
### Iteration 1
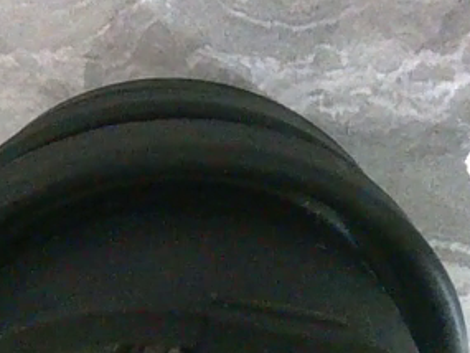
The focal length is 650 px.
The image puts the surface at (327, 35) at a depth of 112 millimetres.
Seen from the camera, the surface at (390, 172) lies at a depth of 118 millimetres.
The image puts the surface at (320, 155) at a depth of 87 millimetres.
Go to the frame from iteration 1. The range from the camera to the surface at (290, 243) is 80 millimetres.
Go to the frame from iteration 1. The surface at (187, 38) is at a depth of 112 millimetres.

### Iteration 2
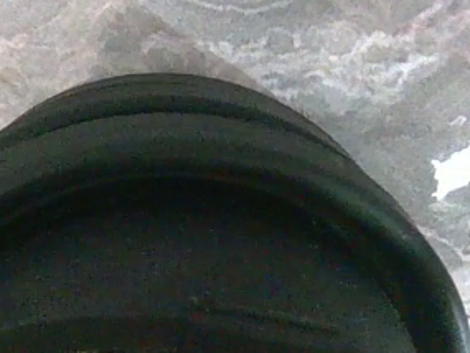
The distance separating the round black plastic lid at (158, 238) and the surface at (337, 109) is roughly 56 millimetres.

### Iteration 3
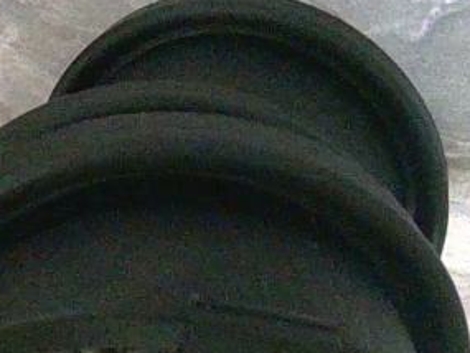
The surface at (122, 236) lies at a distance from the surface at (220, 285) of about 12 millimetres.
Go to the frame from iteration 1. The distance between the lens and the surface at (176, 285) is 69 millimetres.
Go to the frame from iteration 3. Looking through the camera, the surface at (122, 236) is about 70 millimetres away.
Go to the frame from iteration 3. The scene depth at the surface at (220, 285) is 66 millimetres.
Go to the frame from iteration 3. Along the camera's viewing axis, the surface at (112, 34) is 127 millimetres out.
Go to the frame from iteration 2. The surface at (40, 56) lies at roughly 113 millimetres from the camera.
